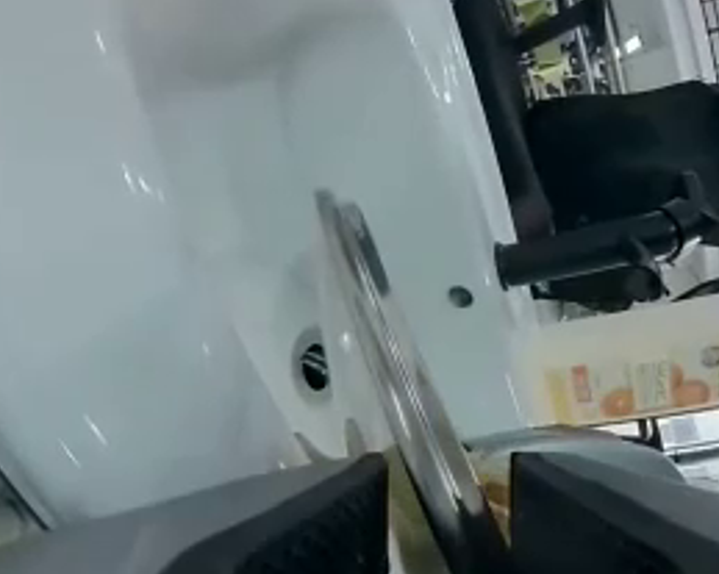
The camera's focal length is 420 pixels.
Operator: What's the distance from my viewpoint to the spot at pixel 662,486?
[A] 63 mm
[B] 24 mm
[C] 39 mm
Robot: [A]
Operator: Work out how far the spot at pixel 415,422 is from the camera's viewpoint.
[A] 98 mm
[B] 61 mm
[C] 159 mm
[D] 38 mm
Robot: [A]
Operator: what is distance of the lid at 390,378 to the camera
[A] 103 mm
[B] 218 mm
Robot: [A]
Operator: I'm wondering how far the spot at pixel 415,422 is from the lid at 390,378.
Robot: 12 mm
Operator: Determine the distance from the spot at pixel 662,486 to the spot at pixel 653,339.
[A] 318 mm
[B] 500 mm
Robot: [A]
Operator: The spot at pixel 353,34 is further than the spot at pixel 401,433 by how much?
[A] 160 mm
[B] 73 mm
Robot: [A]
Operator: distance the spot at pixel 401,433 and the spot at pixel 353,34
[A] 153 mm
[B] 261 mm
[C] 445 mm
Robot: [B]
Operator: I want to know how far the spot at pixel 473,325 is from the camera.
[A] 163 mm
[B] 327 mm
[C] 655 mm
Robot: [B]
